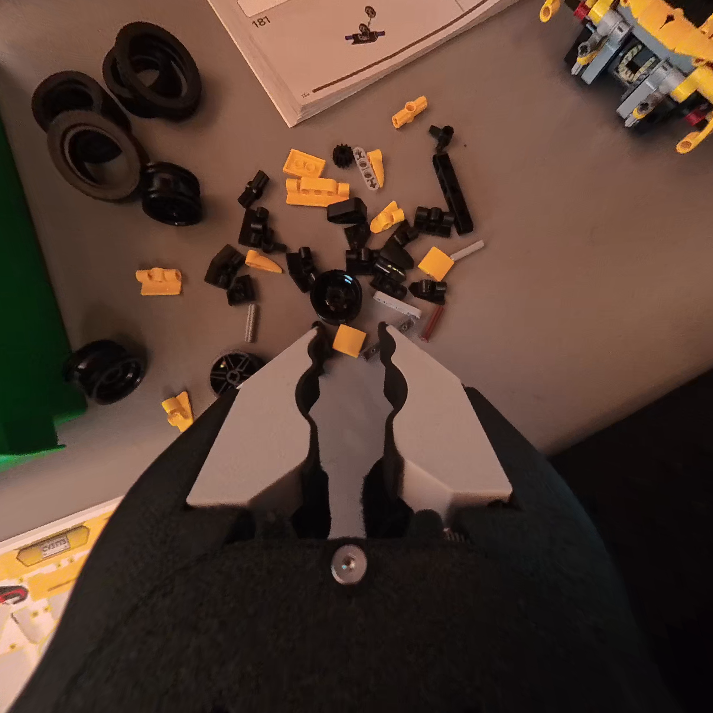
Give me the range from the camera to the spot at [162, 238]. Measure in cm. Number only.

19.2

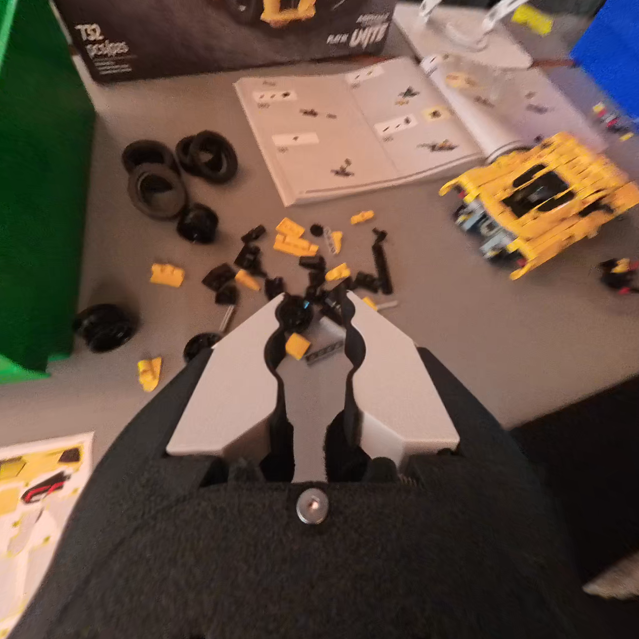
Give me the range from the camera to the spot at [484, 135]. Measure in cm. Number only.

33.9

